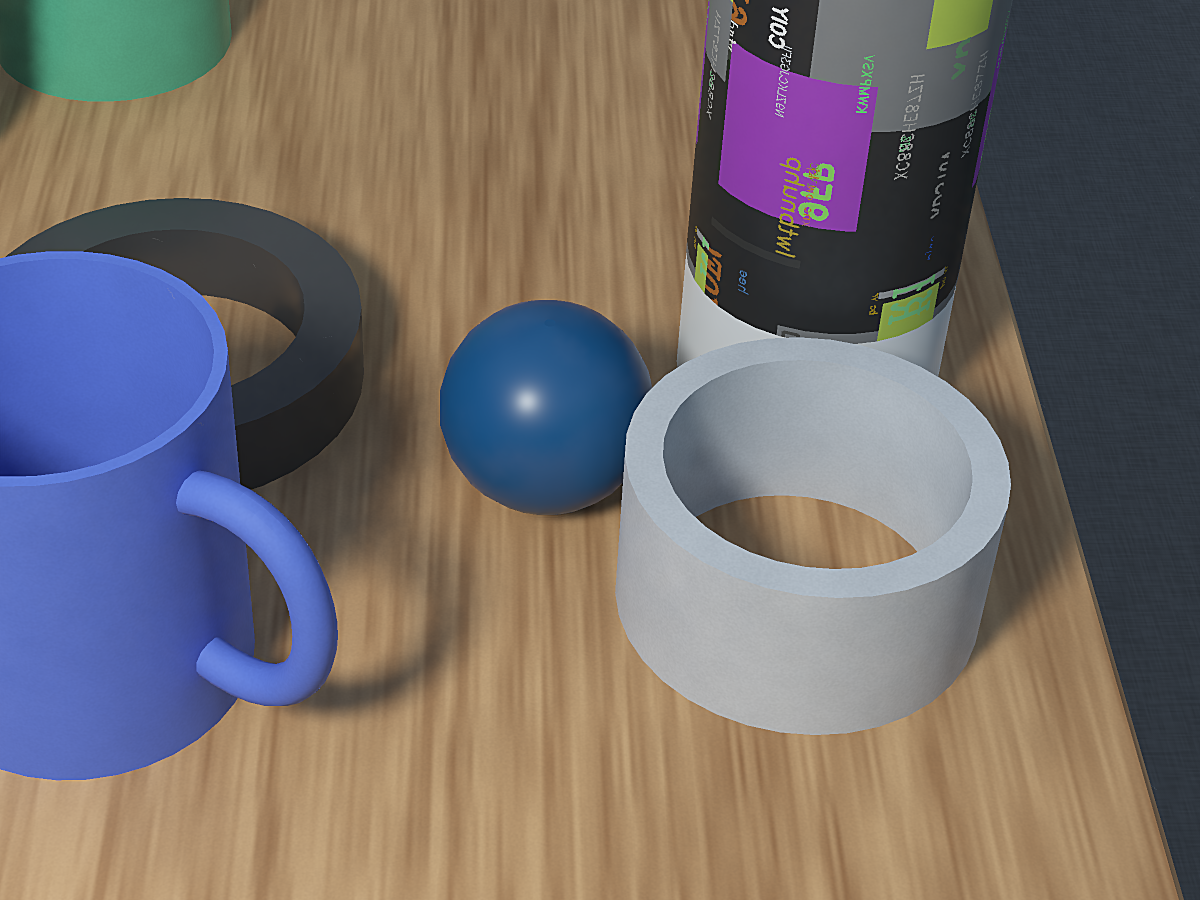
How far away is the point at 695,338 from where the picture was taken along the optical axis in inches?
23.47

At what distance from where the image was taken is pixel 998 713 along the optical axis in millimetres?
527

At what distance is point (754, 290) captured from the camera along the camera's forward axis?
565 millimetres

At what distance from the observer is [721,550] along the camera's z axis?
497 mm

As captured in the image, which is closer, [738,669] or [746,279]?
[738,669]

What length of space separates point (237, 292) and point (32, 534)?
19.8 centimetres

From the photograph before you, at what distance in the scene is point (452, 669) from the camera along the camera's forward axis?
53.0cm

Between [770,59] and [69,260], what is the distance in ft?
0.572

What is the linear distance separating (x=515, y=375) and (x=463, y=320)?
0.332ft

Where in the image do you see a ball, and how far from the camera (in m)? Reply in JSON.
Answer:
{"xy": [542, 406], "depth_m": 0.533}

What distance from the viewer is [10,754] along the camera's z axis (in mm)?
495

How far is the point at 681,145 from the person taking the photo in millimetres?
707

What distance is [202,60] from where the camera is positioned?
72.2 centimetres

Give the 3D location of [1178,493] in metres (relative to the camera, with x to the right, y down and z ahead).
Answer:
(0.410, 0.031, 1.508)

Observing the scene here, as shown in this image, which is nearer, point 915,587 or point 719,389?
point 915,587

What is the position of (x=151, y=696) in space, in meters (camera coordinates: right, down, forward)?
(-0.103, 0.057, 0.489)

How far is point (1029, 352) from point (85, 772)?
1217 mm

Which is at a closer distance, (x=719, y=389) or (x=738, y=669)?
(x=738, y=669)
